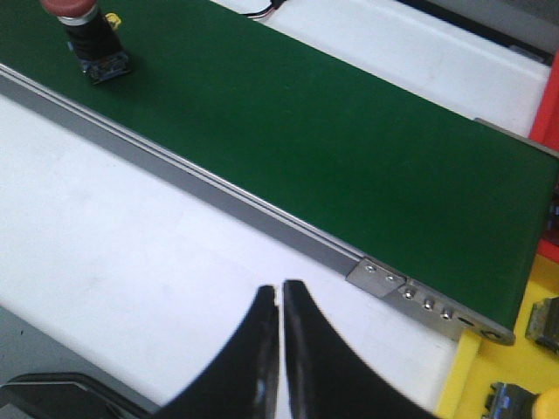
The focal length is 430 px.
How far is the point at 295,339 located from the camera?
0.08m

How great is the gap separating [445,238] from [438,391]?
11.9 centimetres

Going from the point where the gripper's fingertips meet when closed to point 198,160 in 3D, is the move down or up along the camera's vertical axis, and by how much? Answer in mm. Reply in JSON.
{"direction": "up", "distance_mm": 62}

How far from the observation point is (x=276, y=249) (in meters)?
0.38

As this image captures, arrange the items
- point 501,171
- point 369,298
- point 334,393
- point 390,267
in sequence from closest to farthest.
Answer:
point 334,393 → point 390,267 → point 501,171 → point 369,298

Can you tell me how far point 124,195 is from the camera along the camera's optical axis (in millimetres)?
389

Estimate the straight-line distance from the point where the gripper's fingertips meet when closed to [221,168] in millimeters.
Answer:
220

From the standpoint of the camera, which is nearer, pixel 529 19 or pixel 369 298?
pixel 369 298

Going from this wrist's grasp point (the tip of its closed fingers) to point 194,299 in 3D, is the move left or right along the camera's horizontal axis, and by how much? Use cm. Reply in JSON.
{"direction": "left", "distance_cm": 7.1}

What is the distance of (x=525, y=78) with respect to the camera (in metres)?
0.46

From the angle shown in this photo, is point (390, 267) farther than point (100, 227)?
No

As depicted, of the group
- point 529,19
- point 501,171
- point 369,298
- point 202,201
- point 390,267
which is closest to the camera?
point 390,267

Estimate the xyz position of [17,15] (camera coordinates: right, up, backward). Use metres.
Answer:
(-0.223, 0.158, -0.372)

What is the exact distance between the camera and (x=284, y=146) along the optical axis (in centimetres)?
33.6

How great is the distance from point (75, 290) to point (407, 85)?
1.214 feet

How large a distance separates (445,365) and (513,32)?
1.181 ft

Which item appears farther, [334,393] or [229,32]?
[229,32]

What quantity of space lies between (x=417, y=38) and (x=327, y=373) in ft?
1.57

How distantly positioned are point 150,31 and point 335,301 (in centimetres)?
27.9

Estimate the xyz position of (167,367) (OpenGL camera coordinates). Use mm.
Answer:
(-85, -130, -335)

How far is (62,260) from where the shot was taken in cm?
36.3

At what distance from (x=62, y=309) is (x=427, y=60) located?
42.7 cm

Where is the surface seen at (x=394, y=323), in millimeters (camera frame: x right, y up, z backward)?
(97, -102, -355)

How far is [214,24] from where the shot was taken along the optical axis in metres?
0.38

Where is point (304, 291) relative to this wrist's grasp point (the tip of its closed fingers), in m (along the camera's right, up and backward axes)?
(0.004, 0.009, 0.011)

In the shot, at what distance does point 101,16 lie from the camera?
12.18 inches

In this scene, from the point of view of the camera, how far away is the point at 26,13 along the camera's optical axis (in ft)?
1.23
